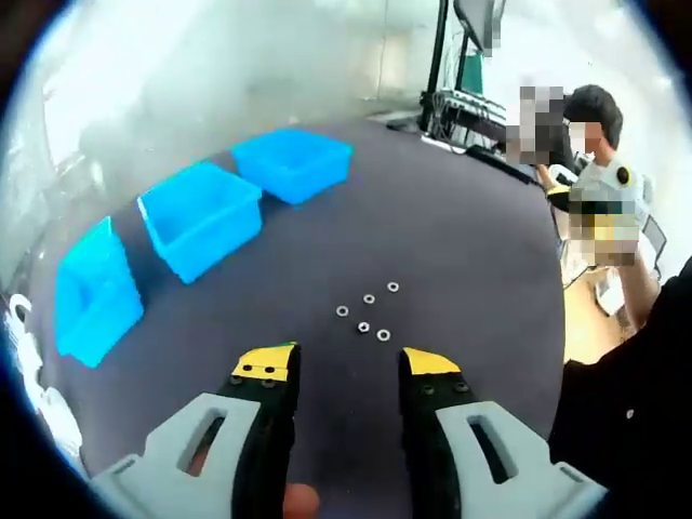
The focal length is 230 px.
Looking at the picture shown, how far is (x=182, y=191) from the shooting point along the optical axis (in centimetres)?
25.1

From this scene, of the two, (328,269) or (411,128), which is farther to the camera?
(411,128)

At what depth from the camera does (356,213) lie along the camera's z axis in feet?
0.91

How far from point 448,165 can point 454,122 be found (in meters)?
0.25

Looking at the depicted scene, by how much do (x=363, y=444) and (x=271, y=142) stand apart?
0.42 meters

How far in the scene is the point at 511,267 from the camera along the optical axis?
23.1cm

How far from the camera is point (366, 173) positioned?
357mm

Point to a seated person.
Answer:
(589, 141)

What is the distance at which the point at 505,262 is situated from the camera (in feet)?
0.78

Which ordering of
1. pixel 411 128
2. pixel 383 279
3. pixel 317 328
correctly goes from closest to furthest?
pixel 317 328
pixel 383 279
pixel 411 128

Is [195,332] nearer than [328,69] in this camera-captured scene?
Yes

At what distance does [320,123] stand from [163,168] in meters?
0.43

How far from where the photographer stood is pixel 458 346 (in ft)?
0.53

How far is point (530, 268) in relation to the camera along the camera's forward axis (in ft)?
0.76

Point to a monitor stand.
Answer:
(437, 52)

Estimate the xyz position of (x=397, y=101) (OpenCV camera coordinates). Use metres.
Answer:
(0.229, -0.758, 0.980)

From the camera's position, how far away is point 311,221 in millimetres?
261

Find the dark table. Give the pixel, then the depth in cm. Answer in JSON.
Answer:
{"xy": [464, 249], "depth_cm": 24.7}

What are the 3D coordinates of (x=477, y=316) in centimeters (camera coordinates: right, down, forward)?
(11.5, 6.1, 18.3)

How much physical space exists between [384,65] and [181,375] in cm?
111.7
